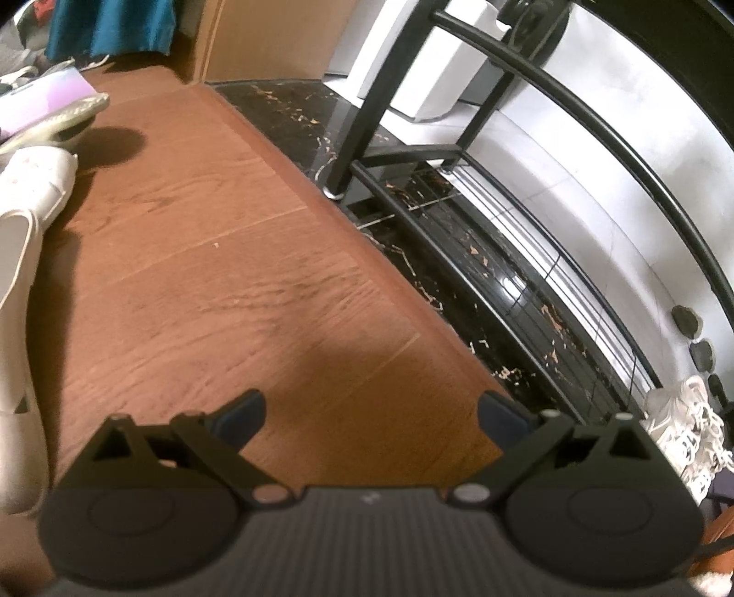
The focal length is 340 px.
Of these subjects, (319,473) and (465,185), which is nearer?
(319,473)

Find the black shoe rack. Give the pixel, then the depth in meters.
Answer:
(527, 275), 0.498 meters

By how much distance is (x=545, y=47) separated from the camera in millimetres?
958

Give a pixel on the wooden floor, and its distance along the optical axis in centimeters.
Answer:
[220, 275], 27.5 centimeters

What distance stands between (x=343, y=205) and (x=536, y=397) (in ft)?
1.062

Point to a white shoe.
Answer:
(32,193)

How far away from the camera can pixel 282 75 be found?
0.545 m

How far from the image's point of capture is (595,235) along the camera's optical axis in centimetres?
87.2

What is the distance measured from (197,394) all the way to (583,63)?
174.0cm

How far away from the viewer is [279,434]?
227mm

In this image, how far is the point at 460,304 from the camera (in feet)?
1.265

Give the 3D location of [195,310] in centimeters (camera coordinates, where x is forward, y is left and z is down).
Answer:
(24.9, 14.0, -0.2)

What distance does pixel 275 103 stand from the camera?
48.8 centimetres

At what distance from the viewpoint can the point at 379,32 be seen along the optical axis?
52.3 cm

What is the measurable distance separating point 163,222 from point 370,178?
0.725 feet

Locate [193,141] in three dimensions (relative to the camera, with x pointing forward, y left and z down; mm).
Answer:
(355, 226, -220)

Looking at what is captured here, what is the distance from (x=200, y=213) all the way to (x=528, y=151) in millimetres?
1191

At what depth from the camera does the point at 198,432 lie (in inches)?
3.17

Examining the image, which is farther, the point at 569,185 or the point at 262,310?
the point at 569,185

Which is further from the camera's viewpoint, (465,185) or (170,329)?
(465,185)
